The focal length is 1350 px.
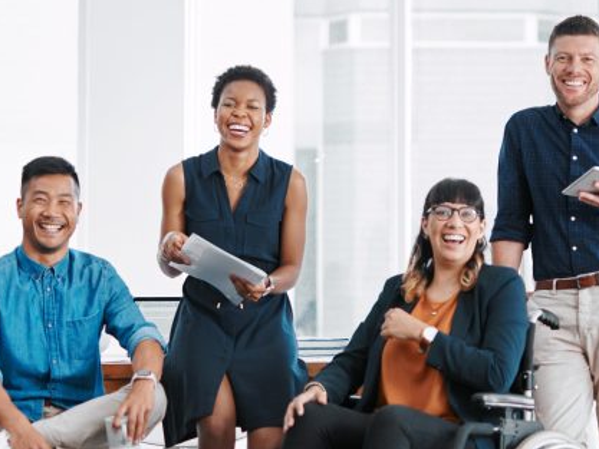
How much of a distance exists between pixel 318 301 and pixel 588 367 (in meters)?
2.72

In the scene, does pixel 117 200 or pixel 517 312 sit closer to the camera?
pixel 517 312

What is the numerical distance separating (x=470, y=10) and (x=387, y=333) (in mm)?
3227

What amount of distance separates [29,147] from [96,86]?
1.43 feet

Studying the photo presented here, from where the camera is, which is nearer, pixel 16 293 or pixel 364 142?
pixel 16 293

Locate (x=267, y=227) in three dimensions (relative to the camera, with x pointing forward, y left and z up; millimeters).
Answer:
(3113, 73, -7)

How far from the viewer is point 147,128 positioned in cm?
562

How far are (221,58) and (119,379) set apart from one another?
2807 millimetres

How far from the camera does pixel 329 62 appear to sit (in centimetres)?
585

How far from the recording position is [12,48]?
582 cm

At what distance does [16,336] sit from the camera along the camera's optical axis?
297cm

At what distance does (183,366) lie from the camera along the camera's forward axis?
3015mm

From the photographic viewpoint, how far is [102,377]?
3.15 metres

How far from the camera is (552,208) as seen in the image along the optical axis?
10.6ft

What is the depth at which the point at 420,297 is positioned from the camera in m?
3.11

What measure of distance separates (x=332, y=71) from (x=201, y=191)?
2.82 m

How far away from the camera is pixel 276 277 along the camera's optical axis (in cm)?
307

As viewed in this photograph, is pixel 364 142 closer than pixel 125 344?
No

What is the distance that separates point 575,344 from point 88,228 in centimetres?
288

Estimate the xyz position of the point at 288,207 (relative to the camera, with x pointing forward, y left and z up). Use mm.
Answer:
(3148, 27, 40)

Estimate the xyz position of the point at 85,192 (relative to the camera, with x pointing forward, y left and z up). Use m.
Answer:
(5.63, 0.90, 0.13)
